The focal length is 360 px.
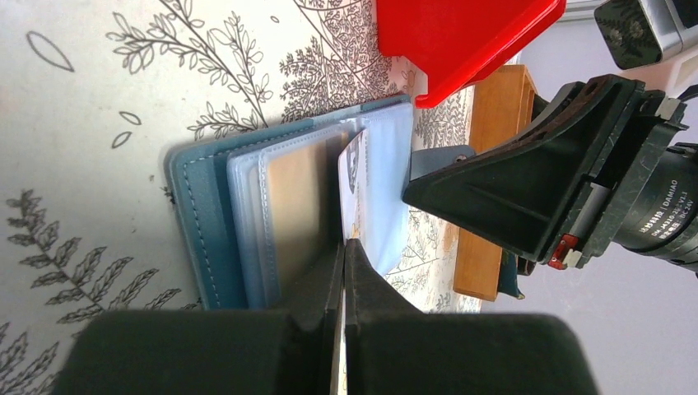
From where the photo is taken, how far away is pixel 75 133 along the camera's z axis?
71 mm

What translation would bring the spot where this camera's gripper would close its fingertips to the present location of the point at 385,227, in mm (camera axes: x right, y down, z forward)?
(23, -3, 60)

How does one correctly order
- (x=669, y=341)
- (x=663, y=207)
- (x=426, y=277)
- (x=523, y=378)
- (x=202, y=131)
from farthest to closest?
(x=669, y=341) → (x=426, y=277) → (x=663, y=207) → (x=202, y=131) → (x=523, y=378)

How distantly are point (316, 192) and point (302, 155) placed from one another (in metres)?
0.018

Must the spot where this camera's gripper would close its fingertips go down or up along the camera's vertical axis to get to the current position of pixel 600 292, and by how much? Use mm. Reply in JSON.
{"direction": "down", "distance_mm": 151}

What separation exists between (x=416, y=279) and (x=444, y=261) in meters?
0.090

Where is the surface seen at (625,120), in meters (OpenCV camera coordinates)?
(0.131, -0.039, 0.167)

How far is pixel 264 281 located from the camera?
11.6 centimetres

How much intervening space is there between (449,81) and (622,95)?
85 mm

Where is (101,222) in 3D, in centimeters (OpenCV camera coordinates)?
(-5.6, 0.5, 7.8)

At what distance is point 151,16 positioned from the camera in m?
0.081

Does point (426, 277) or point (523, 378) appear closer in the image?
point (523, 378)

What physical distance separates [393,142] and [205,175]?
12.5 centimetres

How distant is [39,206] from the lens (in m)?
0.068

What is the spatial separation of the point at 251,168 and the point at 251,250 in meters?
0.026

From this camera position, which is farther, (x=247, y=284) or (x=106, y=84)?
(x=247, y=284)

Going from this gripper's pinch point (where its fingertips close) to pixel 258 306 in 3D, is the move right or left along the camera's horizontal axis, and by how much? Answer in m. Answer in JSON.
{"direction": "left", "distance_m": 0.029}

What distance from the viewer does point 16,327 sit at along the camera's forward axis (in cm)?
6.8

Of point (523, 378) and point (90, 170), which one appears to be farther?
point (90, 170)

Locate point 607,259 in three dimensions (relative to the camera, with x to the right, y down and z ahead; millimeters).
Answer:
(473, 108, 645)

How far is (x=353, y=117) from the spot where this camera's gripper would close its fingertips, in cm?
5.8

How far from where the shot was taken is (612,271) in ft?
2.102

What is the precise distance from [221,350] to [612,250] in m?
0.787

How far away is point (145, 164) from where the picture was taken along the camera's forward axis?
85 millimetres

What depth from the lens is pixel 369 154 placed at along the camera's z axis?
0.177 metres

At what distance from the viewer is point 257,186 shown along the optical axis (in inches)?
4.21

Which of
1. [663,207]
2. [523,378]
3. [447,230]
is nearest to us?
[523,378]
